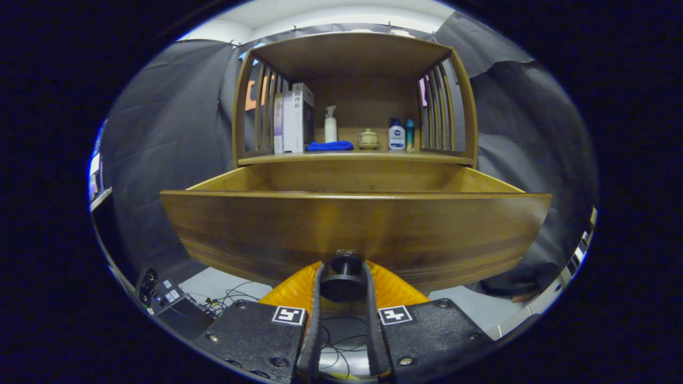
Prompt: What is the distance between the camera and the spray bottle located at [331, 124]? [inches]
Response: Close to 23.0 in.

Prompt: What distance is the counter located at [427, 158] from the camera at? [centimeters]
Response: I'd estimate 31.5 cm.

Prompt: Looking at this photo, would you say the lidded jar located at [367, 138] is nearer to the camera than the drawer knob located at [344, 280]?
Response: no

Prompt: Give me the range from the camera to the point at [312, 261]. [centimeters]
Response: About 14.2 cm from the camera.

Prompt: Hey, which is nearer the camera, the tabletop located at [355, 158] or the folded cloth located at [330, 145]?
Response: Should be the tabletop.

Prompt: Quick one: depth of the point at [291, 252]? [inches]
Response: Estimated at 5.5 in.

